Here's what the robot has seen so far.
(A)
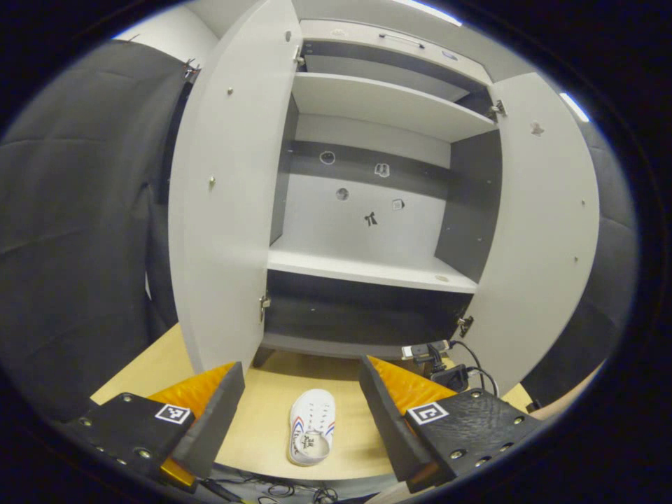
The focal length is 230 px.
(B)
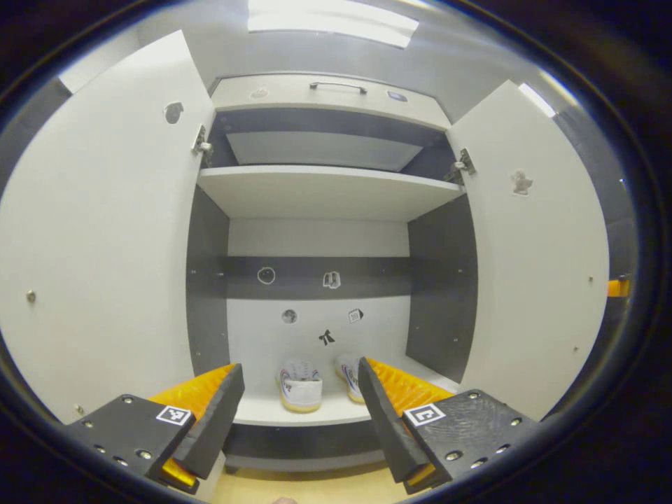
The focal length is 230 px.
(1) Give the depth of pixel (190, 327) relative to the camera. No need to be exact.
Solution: 29 cm
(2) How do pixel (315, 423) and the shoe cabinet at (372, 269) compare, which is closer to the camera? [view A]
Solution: pixel (315, 423)
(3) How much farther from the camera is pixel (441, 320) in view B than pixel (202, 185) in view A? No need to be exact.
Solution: 32 cm
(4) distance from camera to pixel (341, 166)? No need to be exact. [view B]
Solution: 61 cm
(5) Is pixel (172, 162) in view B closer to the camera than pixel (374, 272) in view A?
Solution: yes
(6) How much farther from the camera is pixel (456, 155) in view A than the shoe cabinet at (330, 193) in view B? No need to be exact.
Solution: 10 cm
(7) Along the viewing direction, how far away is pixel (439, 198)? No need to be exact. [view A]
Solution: 62 cm
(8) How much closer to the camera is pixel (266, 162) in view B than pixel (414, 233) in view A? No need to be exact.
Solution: 9 cm
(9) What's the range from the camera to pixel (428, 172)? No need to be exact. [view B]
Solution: 51 cm
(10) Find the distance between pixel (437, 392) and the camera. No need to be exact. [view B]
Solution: 9 cm
